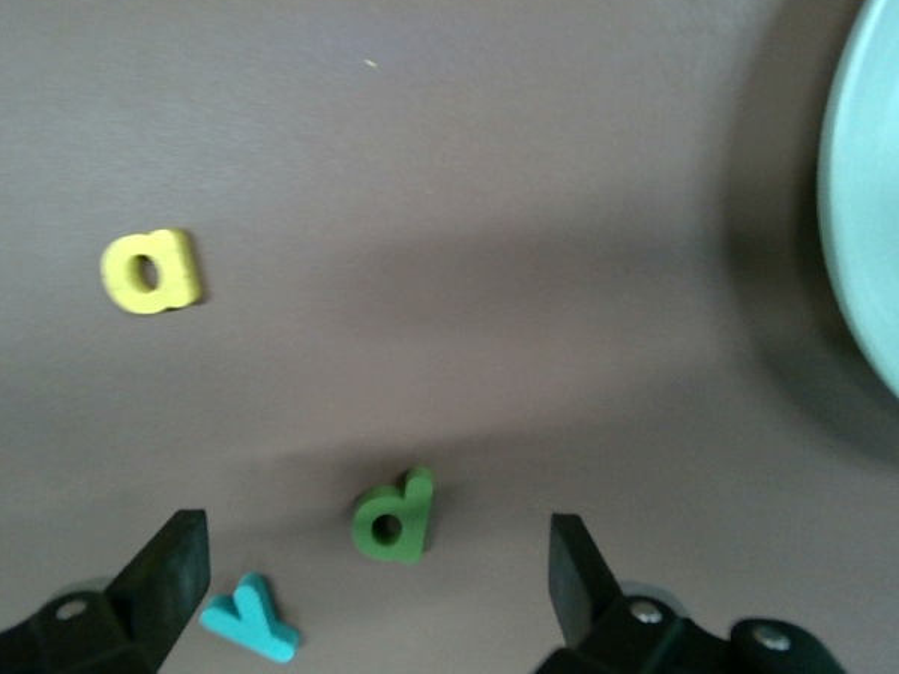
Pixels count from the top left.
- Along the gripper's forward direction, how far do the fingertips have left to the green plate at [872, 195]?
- 0.010 meters.
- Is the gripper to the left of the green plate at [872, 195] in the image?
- Yes.
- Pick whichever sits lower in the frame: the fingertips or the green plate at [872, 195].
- The fingertips.
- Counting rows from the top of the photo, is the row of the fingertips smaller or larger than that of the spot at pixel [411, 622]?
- Smaller.
